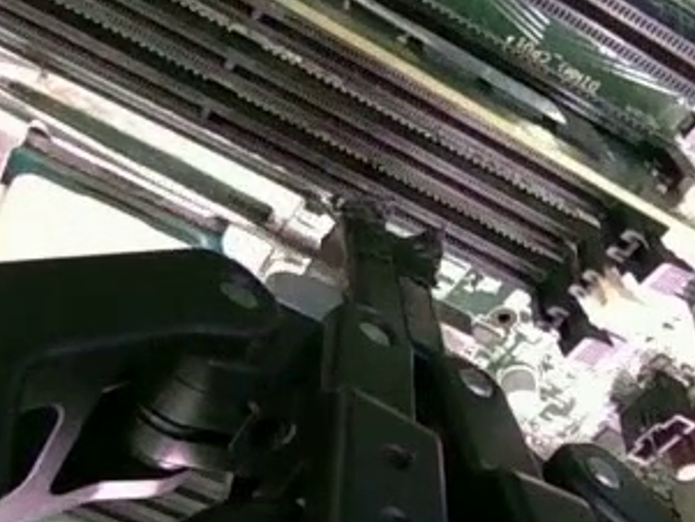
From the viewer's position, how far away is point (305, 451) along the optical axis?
94 mm

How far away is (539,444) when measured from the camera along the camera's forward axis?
0.693 ft

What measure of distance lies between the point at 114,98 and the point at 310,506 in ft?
0.34

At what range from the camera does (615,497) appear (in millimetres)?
112

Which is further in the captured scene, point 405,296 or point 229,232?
point 229,232

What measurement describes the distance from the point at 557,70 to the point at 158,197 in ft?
0.24

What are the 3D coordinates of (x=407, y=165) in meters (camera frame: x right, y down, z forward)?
(0.010, -0.017, 0.163)

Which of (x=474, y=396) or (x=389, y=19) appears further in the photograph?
(x=389, y=19)

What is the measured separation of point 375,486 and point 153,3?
0.314 feet

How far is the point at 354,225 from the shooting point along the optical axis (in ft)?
0.53

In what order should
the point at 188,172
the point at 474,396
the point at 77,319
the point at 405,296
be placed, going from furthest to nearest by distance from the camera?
the point at 188,172
the point at 405,296
the point at 474,396
the point at 77,319

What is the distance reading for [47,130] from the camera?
162 mm

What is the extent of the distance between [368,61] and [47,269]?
73 millimetres

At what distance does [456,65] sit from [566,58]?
0.02 metres

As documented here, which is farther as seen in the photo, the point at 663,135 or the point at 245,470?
the point at 663,135

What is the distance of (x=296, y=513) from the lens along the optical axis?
0.278ft

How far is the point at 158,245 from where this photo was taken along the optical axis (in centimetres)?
17.3

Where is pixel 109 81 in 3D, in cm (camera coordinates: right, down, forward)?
(-4.2, -3.1, 16.1)

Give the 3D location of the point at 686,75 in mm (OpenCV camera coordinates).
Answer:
(51, -28, 144)

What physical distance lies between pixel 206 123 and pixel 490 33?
0.05 metres

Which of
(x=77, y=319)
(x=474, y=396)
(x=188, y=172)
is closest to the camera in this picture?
(x=77, y=319)

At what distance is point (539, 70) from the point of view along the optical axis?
15.5 centimetres

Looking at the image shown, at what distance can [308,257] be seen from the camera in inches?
6.83
